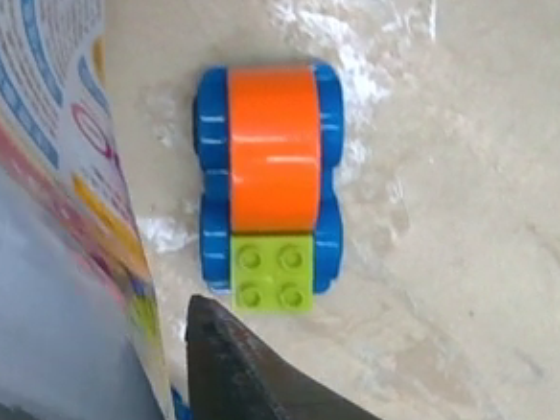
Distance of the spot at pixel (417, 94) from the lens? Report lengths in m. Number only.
0.356
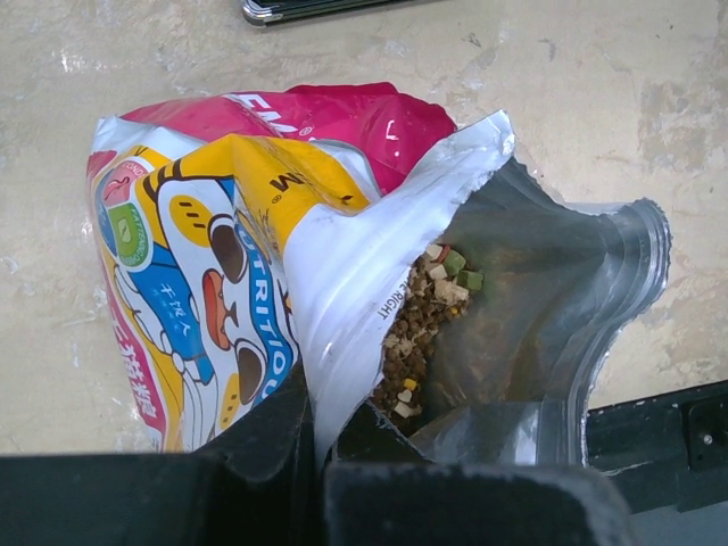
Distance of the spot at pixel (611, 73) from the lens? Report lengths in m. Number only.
0.441
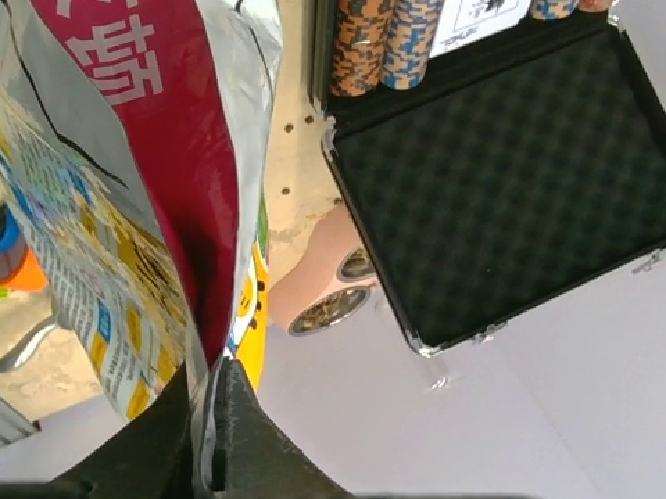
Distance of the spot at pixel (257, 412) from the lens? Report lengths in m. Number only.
0.103
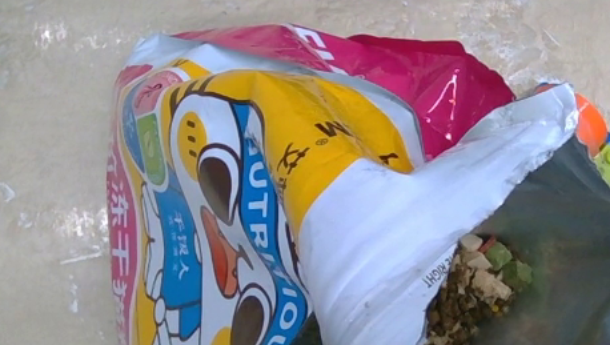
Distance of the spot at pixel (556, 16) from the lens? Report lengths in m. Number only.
0.448
